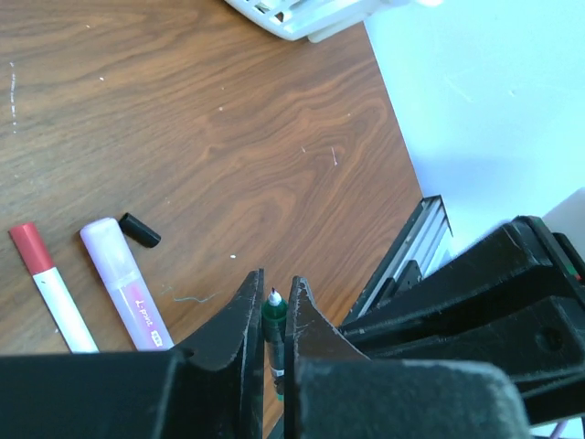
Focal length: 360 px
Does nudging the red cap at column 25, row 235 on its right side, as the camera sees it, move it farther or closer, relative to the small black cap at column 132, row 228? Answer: farther
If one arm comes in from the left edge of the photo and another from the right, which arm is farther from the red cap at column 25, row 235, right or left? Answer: right
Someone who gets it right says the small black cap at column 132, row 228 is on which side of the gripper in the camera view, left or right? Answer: left
